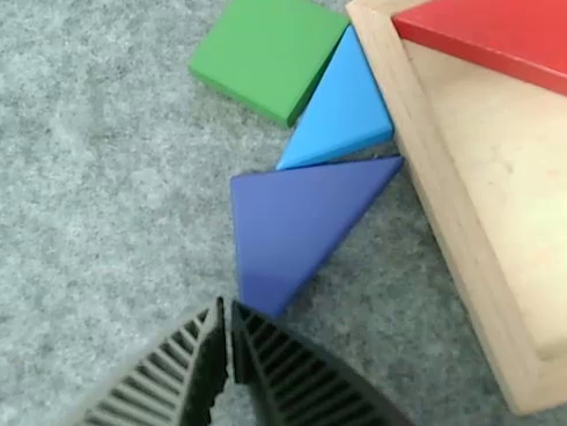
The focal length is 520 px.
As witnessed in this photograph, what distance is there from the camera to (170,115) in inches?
6.34

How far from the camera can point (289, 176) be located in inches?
5.57

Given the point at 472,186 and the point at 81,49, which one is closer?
the point at 472,186

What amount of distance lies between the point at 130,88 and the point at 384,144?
81mm

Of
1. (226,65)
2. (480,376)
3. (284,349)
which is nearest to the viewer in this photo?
(284,349)

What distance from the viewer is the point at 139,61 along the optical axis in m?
0.168

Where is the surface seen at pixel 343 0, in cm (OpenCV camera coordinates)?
(1.8, -6.5, 16.5)

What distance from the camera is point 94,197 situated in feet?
0.516

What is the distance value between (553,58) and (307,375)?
107mm

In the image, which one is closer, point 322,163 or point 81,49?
point 322,163

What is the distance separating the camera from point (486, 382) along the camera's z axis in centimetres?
13.1

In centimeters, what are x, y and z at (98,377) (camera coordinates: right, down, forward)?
(-5.1, 4.5, 14.3)

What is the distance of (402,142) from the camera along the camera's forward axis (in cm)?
14.1

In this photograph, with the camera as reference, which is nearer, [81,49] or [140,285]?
[140,285]

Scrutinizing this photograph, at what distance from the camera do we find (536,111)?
0.475 ft

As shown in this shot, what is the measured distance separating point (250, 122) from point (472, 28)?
0.067 m

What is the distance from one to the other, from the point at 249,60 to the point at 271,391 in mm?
97

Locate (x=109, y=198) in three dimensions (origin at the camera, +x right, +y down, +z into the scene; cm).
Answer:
(-5.2, -0.4, 15.7)

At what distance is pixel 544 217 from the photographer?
0.137 m

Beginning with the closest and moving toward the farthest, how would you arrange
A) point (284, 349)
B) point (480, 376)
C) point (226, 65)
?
1. point (284, 349)
2. point (480, 376)
3. point (226, 65)

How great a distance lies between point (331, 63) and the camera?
5.89 inches

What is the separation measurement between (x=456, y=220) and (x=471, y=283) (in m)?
0.016

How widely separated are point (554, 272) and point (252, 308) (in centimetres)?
7.7
